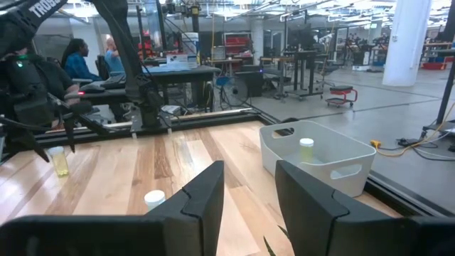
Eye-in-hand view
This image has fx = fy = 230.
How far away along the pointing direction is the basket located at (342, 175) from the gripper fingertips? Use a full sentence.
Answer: Measured along the approach axis, the fingertips are short of the basket located at (342, 175) by 0.23m.
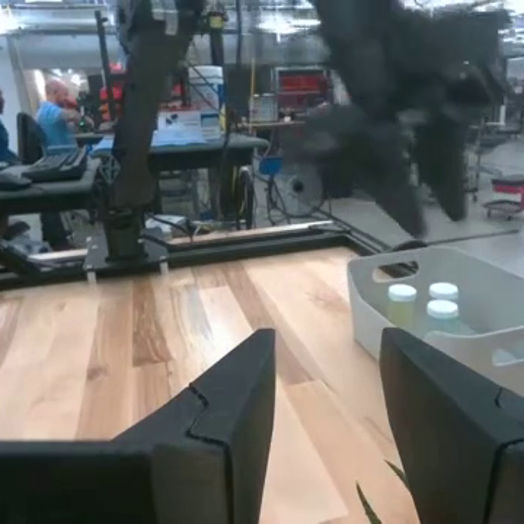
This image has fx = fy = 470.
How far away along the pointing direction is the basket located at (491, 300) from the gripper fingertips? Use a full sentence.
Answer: Measured along the approach axis, the fingertips are short of the basket located at (491, 300) by 0.35m.
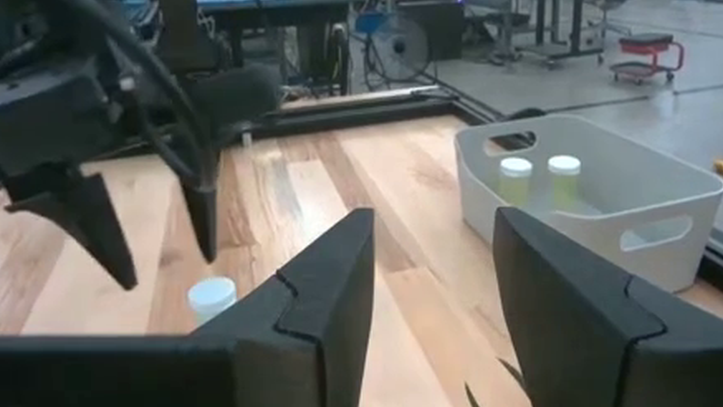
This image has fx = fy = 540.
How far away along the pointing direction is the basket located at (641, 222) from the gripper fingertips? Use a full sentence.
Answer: Measured along the approach axis, the fingertips are short of the basket located at (641, 222) by 0.21m.
